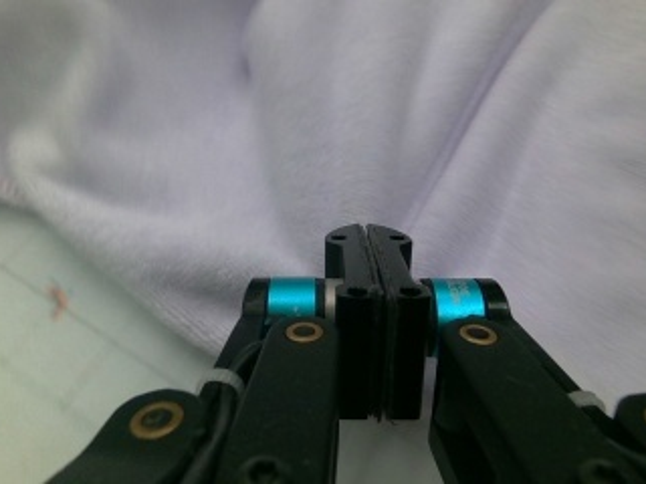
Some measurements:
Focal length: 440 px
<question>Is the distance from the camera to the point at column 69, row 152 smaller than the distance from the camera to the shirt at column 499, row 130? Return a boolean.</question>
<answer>True</answer>
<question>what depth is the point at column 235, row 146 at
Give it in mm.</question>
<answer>The camera is 159 mm from the point at column 235, row 146.</answer>
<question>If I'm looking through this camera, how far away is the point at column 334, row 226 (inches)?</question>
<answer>About 5.2 in.</answer>
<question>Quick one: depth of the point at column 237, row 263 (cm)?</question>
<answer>The point at column 237, row 263 sits about 11.5 cm away.</answer>
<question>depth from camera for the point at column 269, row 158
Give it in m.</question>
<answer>Around 0.150 m.</answer>
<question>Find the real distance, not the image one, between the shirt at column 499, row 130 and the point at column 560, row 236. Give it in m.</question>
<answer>Looks like 0.049 m.</answer>
